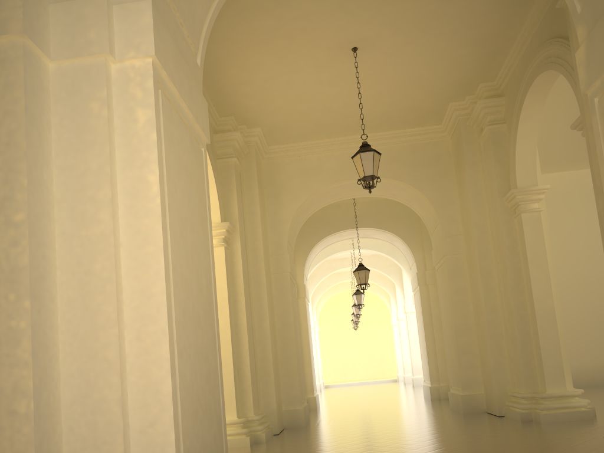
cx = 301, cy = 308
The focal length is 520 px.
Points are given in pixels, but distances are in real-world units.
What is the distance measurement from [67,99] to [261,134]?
27.1 ft

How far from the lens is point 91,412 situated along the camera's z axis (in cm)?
332

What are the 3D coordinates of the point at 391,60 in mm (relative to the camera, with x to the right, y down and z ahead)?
(1601, -4423, 9195)

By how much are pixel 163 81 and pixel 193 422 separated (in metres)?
2.54

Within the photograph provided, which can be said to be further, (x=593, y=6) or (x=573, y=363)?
(x=573, y=363)

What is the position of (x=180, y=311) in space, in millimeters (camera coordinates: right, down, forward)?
(-879, 16, 3744)

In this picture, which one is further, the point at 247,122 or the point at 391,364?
the point at 391,364

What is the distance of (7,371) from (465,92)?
1023cm

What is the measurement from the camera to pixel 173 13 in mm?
4344

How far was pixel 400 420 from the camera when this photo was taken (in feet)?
37.2

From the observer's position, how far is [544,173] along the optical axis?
53.2 feet

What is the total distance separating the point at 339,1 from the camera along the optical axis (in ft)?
24.9

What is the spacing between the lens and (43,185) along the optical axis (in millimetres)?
3397

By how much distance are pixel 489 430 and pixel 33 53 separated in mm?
8065

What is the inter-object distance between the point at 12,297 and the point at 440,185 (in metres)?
10.5

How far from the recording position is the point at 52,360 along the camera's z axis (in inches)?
130

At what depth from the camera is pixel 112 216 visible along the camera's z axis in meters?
3.45

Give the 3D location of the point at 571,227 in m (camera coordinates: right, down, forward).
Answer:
(8.37, -2.53, 16.02)

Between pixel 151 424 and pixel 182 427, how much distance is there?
0.76 ft

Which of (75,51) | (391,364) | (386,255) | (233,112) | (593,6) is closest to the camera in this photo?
(75,51)

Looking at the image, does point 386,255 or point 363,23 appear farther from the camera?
point 386,255

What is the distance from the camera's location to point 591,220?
1599 centimetres

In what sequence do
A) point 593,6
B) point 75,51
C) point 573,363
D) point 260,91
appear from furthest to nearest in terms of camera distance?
1. point 573,363
2. point 260,91
3. point 593,6
4. point 75,51
